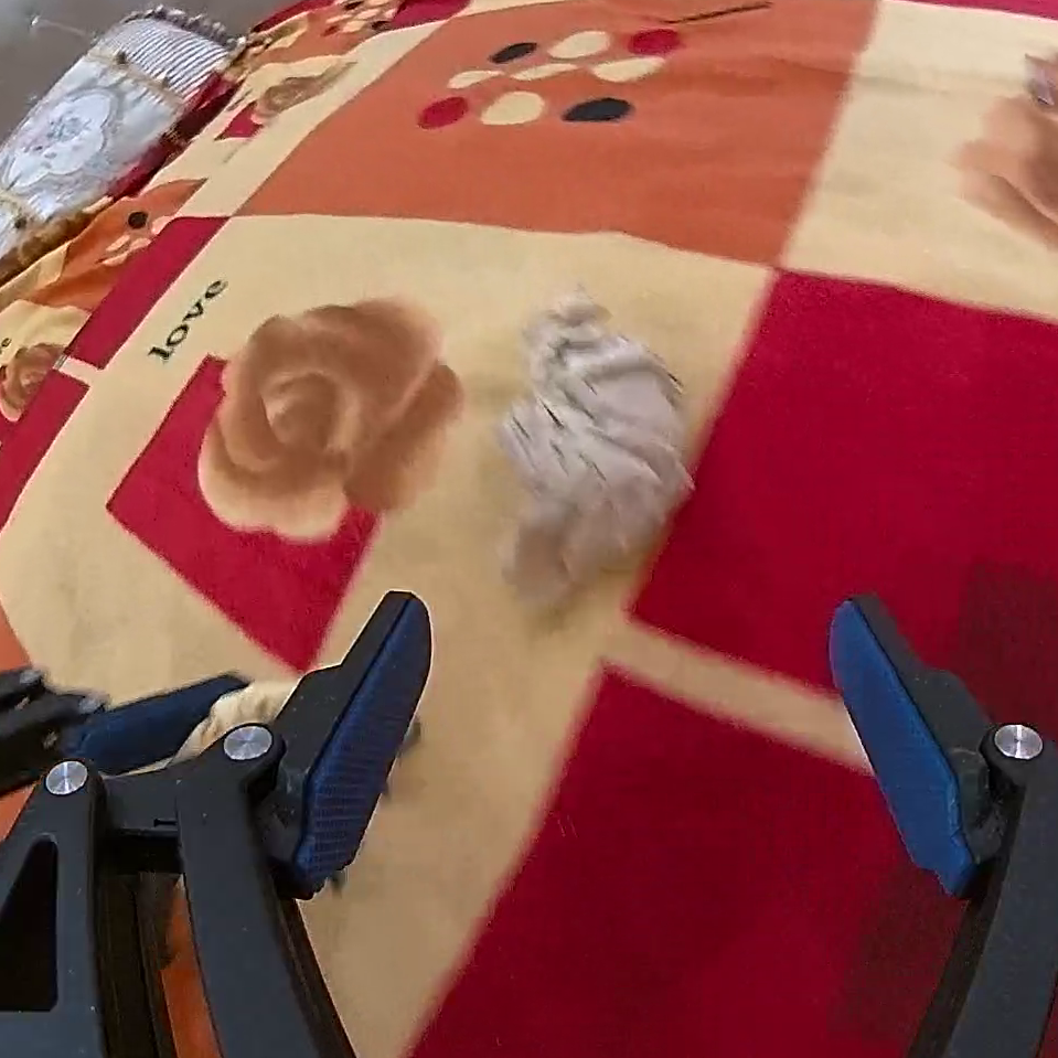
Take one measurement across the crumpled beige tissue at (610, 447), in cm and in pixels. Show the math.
Actual size ≈ 4.3 cm
Endpoints: (508, 458), (686, 440)
Size in pixels = √((686 − 508)² + (458 − 440)²) = 179 px
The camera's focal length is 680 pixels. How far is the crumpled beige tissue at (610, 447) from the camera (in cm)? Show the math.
Distance = focal length × actual size ÷ size in pixels = 680 × 4.3 ÷ 179 = 16.3 cm
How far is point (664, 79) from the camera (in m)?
0.31
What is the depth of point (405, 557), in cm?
18.4
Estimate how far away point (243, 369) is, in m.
0.26
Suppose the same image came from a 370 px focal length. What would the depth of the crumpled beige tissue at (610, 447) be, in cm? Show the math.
Distance = focal length × actual size ÷ size in pixels = 370 × 4.3 ÷ 179 = 8.9 cm
